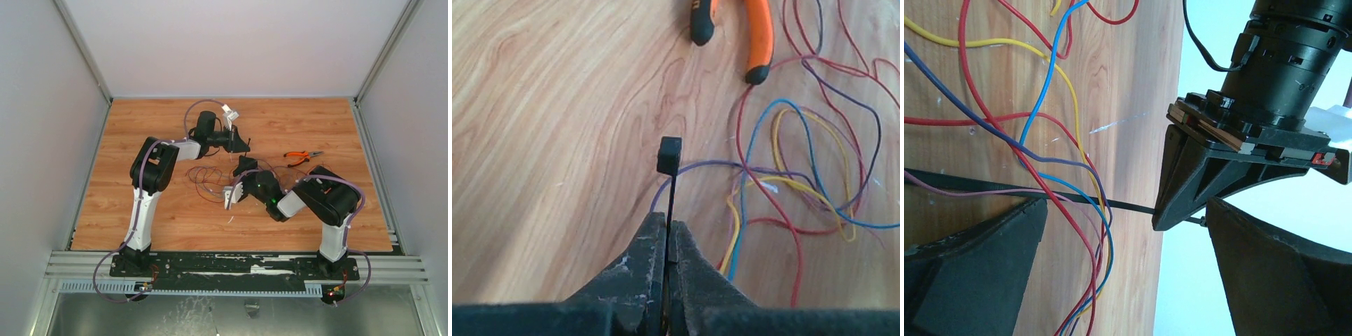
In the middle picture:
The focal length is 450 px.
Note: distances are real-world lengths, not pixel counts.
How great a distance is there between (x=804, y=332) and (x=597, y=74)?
19.8 cm

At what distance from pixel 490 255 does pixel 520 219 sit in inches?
0.70

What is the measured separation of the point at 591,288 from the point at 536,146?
4.43 inches

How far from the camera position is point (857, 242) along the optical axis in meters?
0.317

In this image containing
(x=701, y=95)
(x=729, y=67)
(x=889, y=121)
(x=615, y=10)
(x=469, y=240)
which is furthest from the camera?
(x=889, y=121)

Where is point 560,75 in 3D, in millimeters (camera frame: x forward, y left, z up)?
(203, 53, 43)

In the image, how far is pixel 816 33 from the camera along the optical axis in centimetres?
37.3

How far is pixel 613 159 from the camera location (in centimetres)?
20.7

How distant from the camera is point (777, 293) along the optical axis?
0.821ft

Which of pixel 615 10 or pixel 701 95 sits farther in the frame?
pixel 701 95

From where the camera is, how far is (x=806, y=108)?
327 mm

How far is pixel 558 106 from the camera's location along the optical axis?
197 millimetres

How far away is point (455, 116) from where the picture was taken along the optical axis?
16.8cm

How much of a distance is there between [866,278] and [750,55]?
0.175 m

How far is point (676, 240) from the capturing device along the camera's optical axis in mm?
118

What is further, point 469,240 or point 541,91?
point 541,91

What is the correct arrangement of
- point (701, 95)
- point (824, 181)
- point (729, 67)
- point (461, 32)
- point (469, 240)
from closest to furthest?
point (469, 240) < point (461, 32) < point (701, 95) < point (729, 67) < point (824, 181)

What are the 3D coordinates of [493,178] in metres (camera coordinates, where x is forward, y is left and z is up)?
(0.170, 0.071, -0.004)

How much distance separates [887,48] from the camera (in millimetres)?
465

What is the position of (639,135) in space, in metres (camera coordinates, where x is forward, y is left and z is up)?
(0.222, 0.019, 0.016)

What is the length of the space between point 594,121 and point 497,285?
85 millimetres

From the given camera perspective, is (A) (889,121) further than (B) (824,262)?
Yes

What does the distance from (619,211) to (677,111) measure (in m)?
0.071
